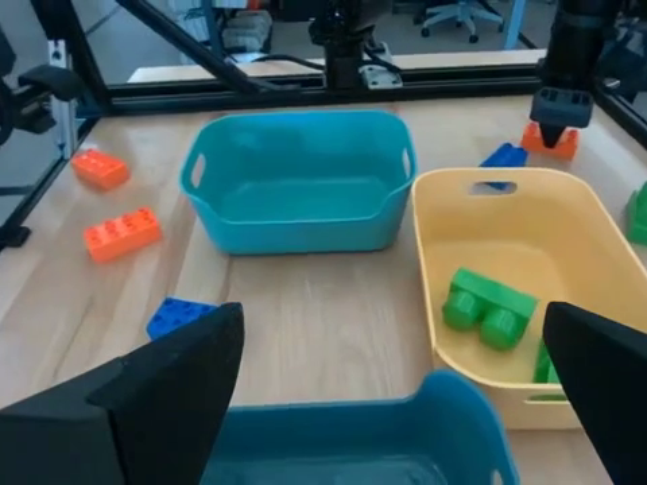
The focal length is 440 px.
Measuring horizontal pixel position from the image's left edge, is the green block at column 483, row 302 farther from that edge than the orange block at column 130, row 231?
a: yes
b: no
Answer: a: yes
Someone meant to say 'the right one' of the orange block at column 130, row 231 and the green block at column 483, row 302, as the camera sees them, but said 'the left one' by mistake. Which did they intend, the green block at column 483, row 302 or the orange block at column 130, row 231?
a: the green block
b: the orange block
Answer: a: the green block
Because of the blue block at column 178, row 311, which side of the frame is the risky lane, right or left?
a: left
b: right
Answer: a: left
